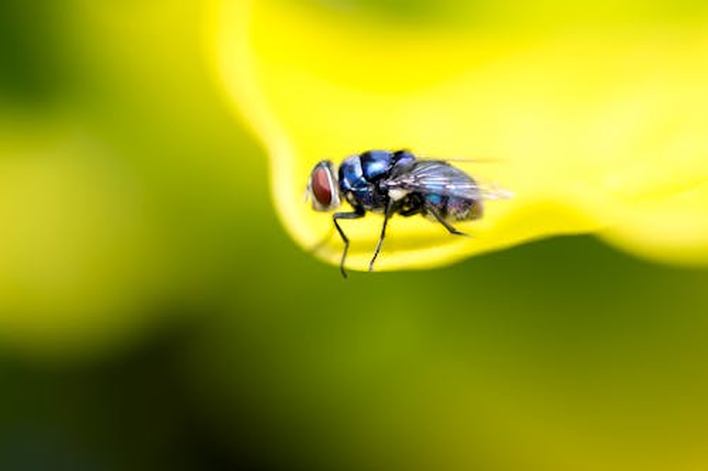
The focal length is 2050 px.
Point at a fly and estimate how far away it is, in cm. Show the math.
Pixel: (397, 191)
Opposite edges: (307, 188), (509, 194)
Apparent span = √((509 - 307)² + (194 - 188)²) = 202 px
Real span ≈ 1.0 cm
Distance = focal length · real span / apparent span = 2050 · 1.0 / 202 = 10.1 cm
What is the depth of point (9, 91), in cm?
10.5
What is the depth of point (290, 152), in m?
0.087
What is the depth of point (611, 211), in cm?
8.0
